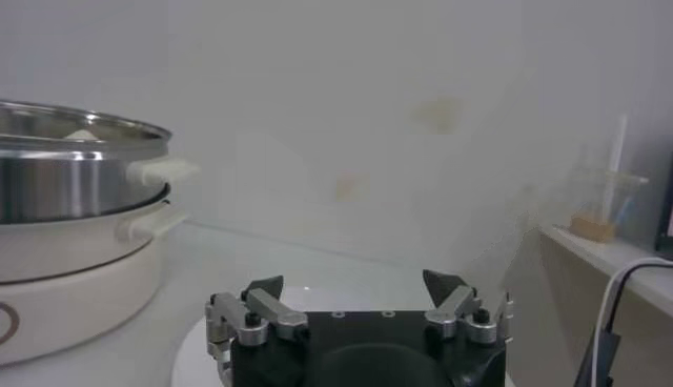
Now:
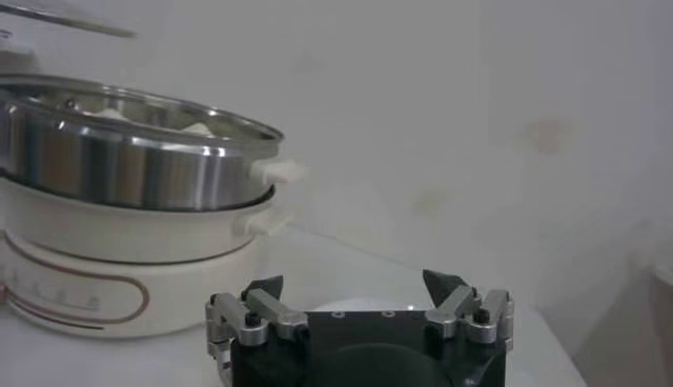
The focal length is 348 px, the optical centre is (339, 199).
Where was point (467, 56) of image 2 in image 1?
[359, 45]
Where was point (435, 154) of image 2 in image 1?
[342, 141]
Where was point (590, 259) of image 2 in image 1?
[490, 224]
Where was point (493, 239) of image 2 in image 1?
[405, 216]
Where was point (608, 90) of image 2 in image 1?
[485, 70]
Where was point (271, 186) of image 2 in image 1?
[165, 185]
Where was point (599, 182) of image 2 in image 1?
[489, 154]
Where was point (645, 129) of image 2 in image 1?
[519, 103]
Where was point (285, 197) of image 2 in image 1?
[201, 199]
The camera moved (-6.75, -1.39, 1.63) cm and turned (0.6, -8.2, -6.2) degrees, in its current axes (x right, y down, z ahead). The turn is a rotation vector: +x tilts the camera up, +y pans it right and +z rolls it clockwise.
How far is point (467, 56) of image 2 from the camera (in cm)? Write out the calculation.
In image 1: (359, 45)
Lens distortion: small
Without the rotation = (359, 45) rotated by (-0.6, 8.2, 6.2) degrees = (426, 52)
Parallax in x = 426 − 467 = -41 px
Pixels from centre = 426 − 339 = 87 px
Depth = (focal length × move right − pixels from centre × move ahead) / parallax = (348 × (-6.75) − 87 × 1.63) / (-41) = (-2349 − 141.81) / (-41) = -2490.81 / (-41) = 60.8 cm
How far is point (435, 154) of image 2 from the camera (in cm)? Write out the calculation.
In image 1: (342, 141)
Lens distortion: small
Without the rotation = (342, 141) rotated by (-0.6, 8.2, 6.2) degrees = (398, 147)
Parallax in x = 398 − 435 = -37 px
Pixels from centre = 398 − 339 = 59 px
Depth = (focal length × move right − pixels from centre × move ahead) / parallax = (348 × (-6.75) − 59 × 1.63) / (-37) = (-2349 − 96.17) / (-37) = -2445.17 / (-37) = 66.1 cm
